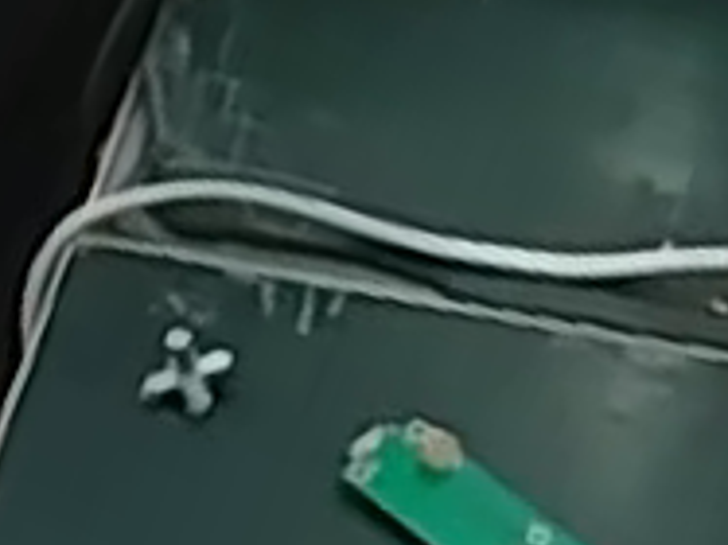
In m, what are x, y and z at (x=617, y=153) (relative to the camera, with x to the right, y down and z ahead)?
(0.048, -0.023, 0.464)

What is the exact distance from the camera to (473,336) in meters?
0.431

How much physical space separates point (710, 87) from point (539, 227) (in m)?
0.067

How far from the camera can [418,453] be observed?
1.303ft

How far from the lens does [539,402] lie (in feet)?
1.364

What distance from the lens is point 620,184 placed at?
17.97 inches

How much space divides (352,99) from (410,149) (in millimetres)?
18

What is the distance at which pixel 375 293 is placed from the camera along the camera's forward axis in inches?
17.07

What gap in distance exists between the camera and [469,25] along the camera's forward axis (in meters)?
0.498

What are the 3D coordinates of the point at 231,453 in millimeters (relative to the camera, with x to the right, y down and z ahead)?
(-22, 30, 404)

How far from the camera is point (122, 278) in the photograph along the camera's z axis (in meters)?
0.431

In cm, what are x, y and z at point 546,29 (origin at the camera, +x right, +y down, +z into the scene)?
(3.8, -5.0, 50.0)

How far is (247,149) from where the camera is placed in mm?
462

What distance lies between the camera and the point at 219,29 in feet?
1.581

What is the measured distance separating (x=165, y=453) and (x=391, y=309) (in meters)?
0.053
